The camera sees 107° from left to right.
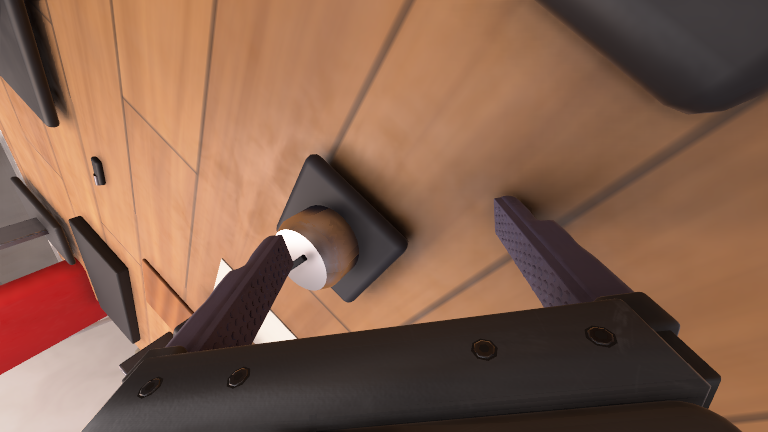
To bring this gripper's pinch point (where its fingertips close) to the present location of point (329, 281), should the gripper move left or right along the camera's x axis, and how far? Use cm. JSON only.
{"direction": "left", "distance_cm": 3.5}

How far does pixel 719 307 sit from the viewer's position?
11.9 cm

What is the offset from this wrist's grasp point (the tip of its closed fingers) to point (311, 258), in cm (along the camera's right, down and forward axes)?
(-4.5, 1.6, 1.9)

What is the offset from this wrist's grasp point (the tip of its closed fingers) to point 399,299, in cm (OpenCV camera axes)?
(1.0, 5.3, 6.4)

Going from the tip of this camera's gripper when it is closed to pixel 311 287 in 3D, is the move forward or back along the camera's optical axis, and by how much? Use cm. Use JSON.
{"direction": "forward", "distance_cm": 3.2}

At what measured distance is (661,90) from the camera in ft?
0.284

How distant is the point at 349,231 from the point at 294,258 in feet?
0.125

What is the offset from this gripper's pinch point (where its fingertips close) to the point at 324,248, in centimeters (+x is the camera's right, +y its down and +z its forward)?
(-3.6, 1.0, 1.4)

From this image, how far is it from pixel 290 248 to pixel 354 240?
40 millimetres

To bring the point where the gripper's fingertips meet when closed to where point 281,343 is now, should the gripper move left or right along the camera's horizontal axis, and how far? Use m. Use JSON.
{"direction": "left", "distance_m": 0.025}

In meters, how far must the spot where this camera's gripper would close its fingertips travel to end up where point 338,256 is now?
0.037

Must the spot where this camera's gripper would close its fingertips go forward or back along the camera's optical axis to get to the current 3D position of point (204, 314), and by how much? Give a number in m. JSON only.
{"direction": "back", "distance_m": 0.050}

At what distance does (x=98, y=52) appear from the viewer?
28.8 centimetres

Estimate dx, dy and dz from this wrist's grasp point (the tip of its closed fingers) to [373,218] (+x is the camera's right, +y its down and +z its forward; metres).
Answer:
(-0.008, -0.008, 0.022)

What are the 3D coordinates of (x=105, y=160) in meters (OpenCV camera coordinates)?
(-0.388, -0.077, 0.403)

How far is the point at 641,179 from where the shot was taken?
11.5 centimetres

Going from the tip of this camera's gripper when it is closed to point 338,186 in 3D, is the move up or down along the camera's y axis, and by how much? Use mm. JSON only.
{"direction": "up", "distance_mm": 27}

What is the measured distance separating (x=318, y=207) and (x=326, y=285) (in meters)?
0.050

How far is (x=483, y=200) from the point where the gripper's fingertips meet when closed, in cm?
5.3

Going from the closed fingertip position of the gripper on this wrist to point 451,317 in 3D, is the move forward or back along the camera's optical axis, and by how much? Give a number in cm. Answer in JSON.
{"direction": "forward", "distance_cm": 4.5}
